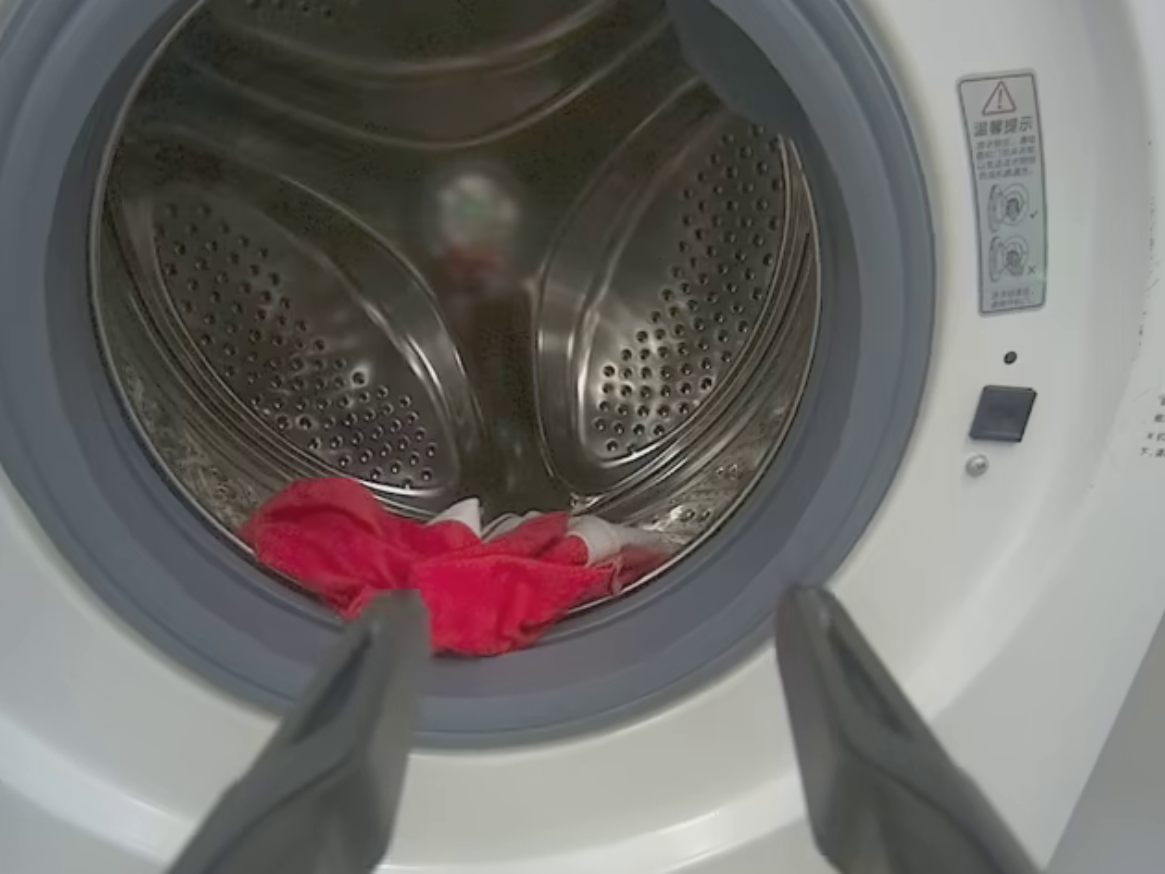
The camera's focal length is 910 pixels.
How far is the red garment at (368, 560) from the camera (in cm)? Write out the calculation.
True size: about 17.0 cm
Endpoints: (245, 540), (594, 597)
Apparent size = sqrt((594 - 245)^2 + (597 - 540)^2) = 354 px
Depth = focal length * true size / apparent size = 910 * 17.0 / 354 = 43.7 cm
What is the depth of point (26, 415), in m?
0.301
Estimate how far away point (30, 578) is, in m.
0.330
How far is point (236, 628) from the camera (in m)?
0.355
